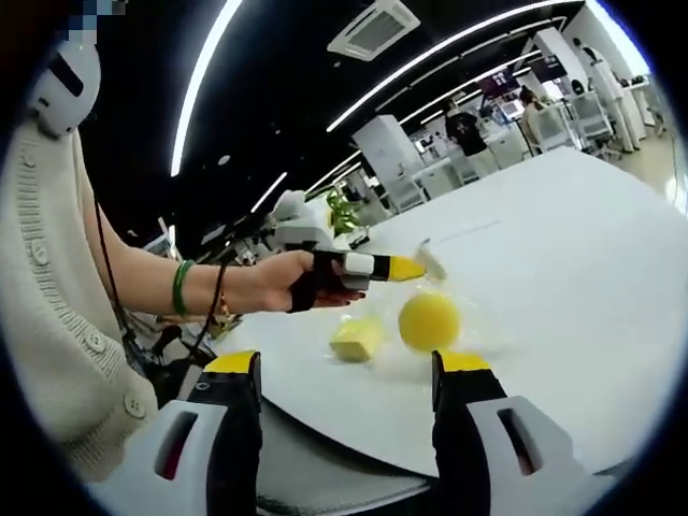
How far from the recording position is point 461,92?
4396 mm

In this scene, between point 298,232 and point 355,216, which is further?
point 355,216

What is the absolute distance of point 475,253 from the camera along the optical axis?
45.0 cm

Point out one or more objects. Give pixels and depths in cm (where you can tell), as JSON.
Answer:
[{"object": "pale-yellow square silicone block", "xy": [358, 338], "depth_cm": 36.5}, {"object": "white table", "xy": [559, 247]}, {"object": "round yellow silicone block", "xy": [429, 321], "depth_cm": 23.9}]

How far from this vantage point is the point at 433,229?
757 millimetres

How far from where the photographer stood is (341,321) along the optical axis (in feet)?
1.803

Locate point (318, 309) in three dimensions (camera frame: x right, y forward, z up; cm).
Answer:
(-8.9, 72.0, -17.8)

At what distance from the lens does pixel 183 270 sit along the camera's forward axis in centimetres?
23.0

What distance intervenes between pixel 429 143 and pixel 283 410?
634.1cm

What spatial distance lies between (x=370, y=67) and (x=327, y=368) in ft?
13.262

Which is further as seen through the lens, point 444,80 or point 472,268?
point 444,80

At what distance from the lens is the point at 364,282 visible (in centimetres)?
26.1

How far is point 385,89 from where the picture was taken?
4.121 m

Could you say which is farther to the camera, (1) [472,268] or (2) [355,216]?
(2) [355,216]

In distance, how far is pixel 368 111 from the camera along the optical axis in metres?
4.836

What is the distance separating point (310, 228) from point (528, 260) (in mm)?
368

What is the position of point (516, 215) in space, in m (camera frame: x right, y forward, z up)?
(0.437, 0.455, 0.100)

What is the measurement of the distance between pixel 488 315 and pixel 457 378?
0.870 ft
